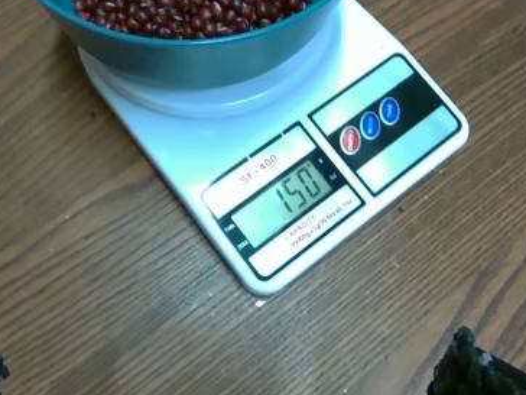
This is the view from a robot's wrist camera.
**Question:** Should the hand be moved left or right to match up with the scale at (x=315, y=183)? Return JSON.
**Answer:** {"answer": "right"}

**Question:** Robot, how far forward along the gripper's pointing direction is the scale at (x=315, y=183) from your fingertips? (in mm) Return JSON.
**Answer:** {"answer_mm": 149}

